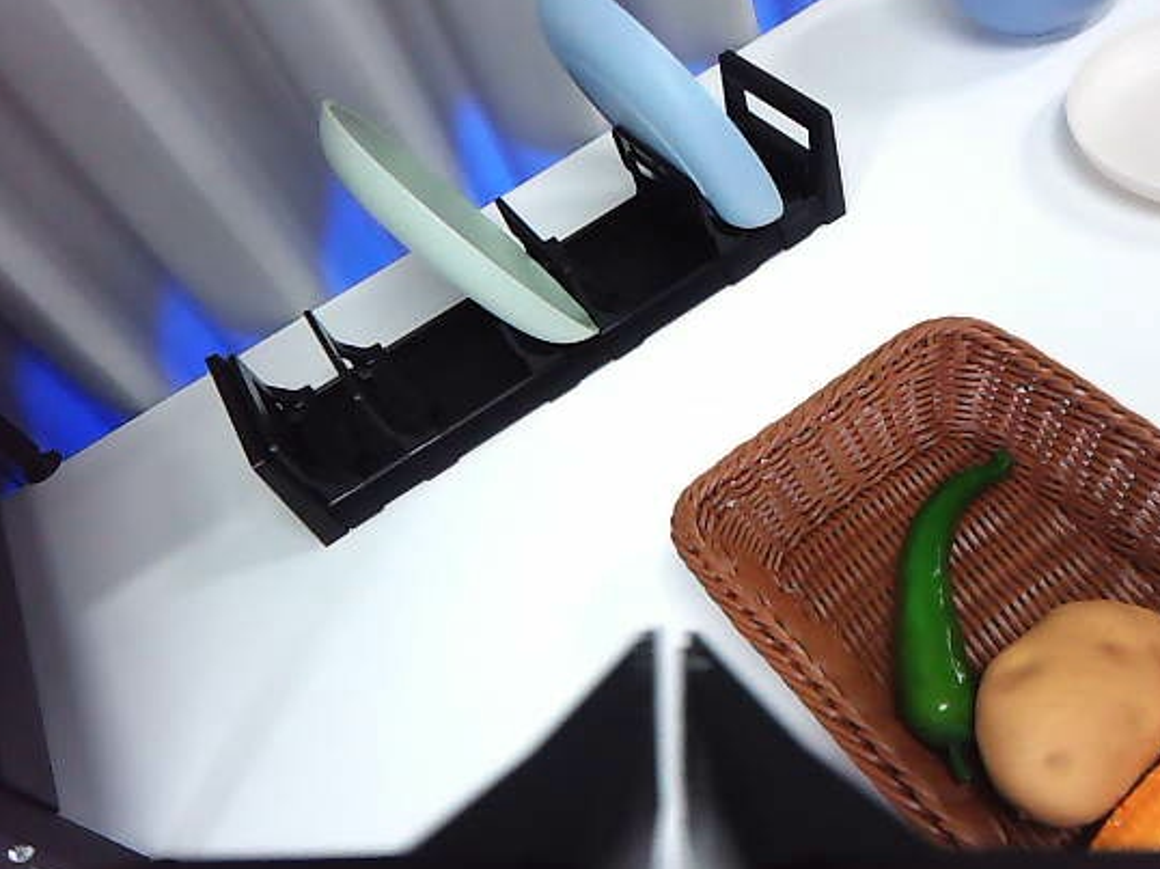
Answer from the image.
**Can you estimate how long the potato located at <1076, 712> is? Reply in plain English.**
Roughly 3.6 inches.

**Could you estimate how far the potato located at <1076, 712> is from the camera? Reply in plain English.**
Looks like 13.8 inches.

